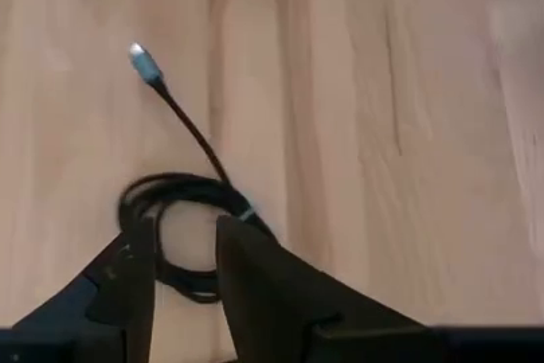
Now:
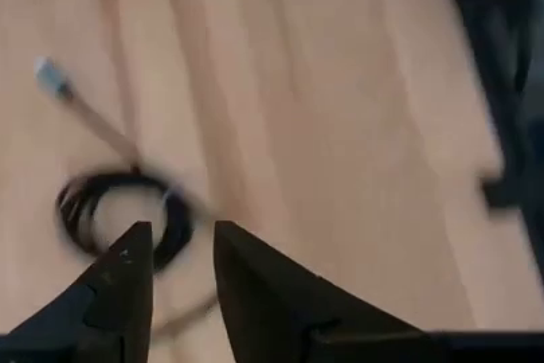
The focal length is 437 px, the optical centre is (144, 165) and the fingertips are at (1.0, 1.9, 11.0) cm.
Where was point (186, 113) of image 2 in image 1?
[274, 138]
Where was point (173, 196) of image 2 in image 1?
[245, 223]
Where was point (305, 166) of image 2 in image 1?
[395, 220]
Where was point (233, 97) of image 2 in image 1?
[327, 132]
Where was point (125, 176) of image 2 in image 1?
[198, 190]
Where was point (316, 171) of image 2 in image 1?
[406, 228]
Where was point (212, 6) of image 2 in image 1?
[321, 34]
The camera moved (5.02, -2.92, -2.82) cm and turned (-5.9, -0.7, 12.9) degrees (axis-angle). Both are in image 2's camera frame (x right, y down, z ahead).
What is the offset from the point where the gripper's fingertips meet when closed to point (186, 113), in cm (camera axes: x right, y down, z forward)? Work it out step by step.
In image 1: (274, 138)
Lens distortion: small
Corrected for the turn = (274, 138) rotated by (5.9, 0.7, -12.9) degrees = (267, 63)
Shift in x = 267 - 186 = 81 px
Pixels from centre = 267 - 144 = 123 px
Depth = (focal length * move right - pixels from centre * move ahead) / shift = (437 * 5.02 - 123 * (-2.82)) / 81 = (2193.74 - (-346.86)) / 81 = 2540.6 / 81 = 31.4 cm
Right of the camera = (x - centre x) * depth / focal length = (186 - 144) * 31.4 / 437 = 3.0 cm
Down from the camera = (y - centre y) * depth / focal length = (113 - 165) * 31.4 / 437 = -3.7 cm
Offset = (right, down, depth) - fingertips = (3.0, -3.7, 31.4) - (1.0, 1.9, 11.0) = (2.0, -5.6, 20.4) cm
If I closed now, would that point be between the fingertips? no
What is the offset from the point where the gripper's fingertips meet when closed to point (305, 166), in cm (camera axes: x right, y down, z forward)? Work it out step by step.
In image 1: (395, 220)
Lens distortion: small
Corrected for the turn = (395, 220) rotated by (5.9, 0.7, -12.9) degrees = (403, 117)
Shift in x = 403 - 305 = 98 px
Pixels from centre = 403 - 144 = 259 px
Depth = (focal length * move right - pixels from centre * move ahead) / shift = (437 * 5.02 - 259 * (-2.82)) / 98 = (2193.74 - (-730.38)) / 98 = 2924.12 / 98 = 29.8 cm
Right of the camera = (x - centre x) * depth / focal length = (305 - 144) * 29.8 / 437 = 11.0 cm
Down from the camera = (y - centre y) * depth / focal length = (166 - 165) * 29.8 / 437 = 0.1 cm
Offset = (right, down, depth) - fingertips = (11.0, 0.1, 29.8) - (1.0, 1.9, 11.0) = (10.0, -1.8, 18.8) cm
If I closed now, would that point be between the fingertips? no
